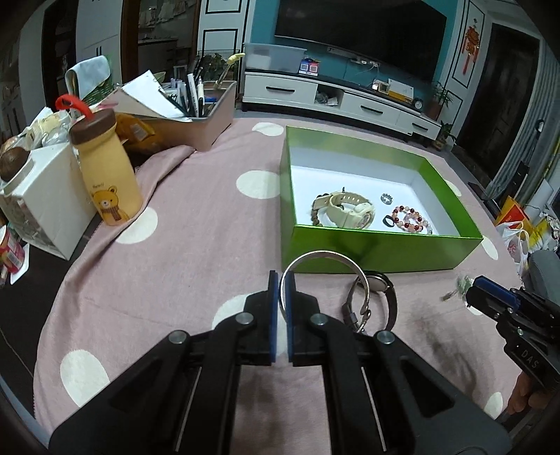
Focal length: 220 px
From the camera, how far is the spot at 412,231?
285 mm.
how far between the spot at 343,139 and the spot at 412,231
183 mm.
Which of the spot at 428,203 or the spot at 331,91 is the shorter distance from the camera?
The spot at 428,203.
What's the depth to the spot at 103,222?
222 mm.
